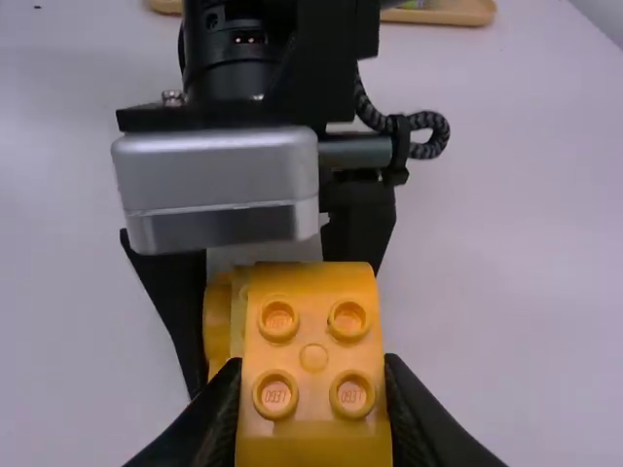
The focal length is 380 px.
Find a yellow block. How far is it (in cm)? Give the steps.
Location: (312, 391)
Endpoints: (242, 364), (383, 364)
Apparent size = 383 - 242 = 141 px
Physical size ~ 3.1 cm
Depth = focal length * physical size / apparent size = 380 * 3.1 / 141 = 8.4 cm
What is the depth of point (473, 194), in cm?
26.0
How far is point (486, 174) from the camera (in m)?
0.273
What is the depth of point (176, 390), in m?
0.171
